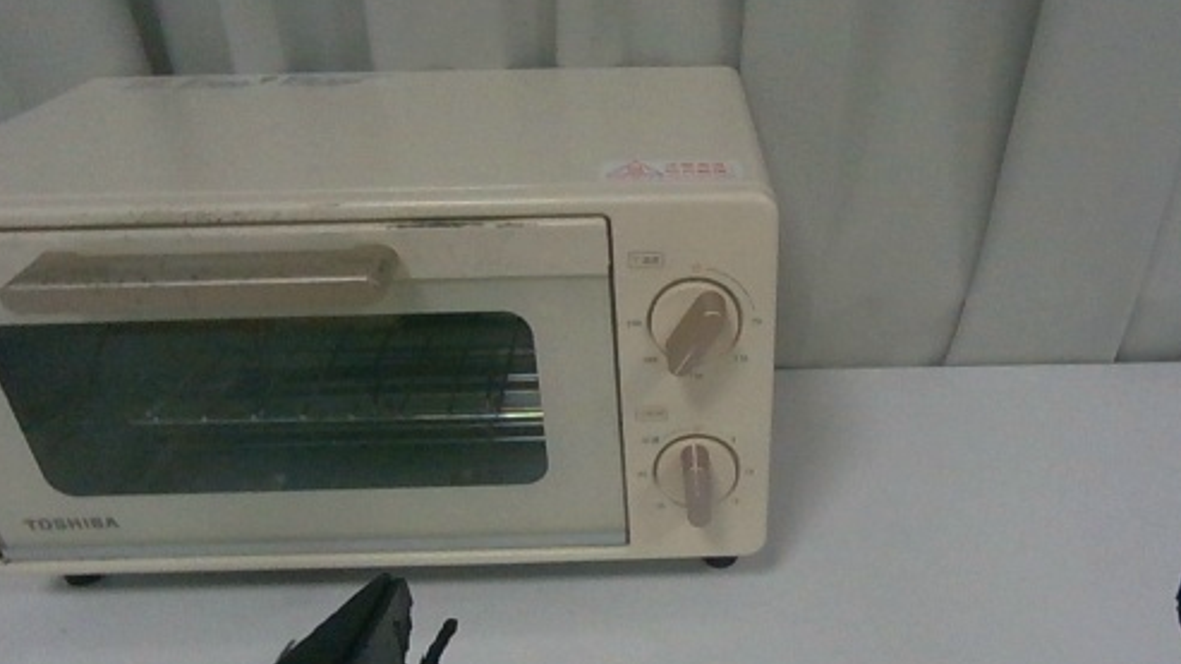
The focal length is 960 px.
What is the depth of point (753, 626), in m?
0.447
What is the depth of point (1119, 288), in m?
0.593
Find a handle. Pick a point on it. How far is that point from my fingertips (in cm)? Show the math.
Where the fingertips would meet: at (756, 580), depth ≈ 10.0 cm
Handle: at (65, 281), depth ≈ 33.7 cm
Ahead = object depth - fingertip depth = 33.7 - 10.0 = 23.7 cm
Right of the fingertips ≈ -22.7 cm
Down from the fingertips ≈ -5.3 cm
Distance = sqrt(ahead^2 + right^2 + down^2) = sqrt(23.7^2 + (-22.7)^2 + (-5.3)^2) = 33.2 cm
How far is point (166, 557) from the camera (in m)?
0.437
